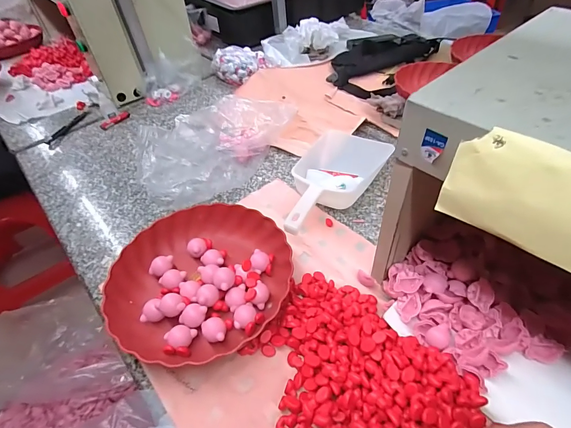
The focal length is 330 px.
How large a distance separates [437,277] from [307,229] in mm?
210

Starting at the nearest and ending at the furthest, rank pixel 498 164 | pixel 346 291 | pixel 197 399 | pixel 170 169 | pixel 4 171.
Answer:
pixel 498 164 < pixel 197 399 < pixel 346 291 < pixel 170 169 < pixel 4 171

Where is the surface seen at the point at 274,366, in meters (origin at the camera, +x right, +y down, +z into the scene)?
(-0.012, 0.183, 0.394)

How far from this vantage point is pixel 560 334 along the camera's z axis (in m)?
0.368

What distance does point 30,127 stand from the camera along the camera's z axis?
0.817 meters

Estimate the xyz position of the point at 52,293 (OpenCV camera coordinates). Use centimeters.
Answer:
(-89.0, 30.6, 129.0)

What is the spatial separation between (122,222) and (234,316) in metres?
0.296

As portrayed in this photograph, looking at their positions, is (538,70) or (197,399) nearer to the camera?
(538,70)

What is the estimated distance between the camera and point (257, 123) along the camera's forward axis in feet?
2.051

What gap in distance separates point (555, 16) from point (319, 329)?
46.3cm

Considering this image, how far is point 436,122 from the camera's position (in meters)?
0.263

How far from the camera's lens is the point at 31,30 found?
1.181 meters

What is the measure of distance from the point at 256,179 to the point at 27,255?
141.4cm

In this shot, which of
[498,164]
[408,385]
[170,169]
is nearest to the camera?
[498,164]

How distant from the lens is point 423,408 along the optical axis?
0.316 meters

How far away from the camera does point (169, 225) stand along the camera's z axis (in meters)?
0.519

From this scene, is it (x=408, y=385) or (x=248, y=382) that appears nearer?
(x=408, y=385)

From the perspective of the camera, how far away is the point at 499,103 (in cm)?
25.4

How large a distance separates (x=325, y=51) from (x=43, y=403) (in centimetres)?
126.8

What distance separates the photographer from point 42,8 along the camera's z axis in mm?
1053

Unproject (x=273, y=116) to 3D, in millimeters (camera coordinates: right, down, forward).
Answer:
(-23, -205, 691)

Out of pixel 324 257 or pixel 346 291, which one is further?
pixel 324 257

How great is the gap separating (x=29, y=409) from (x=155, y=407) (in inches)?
30.84
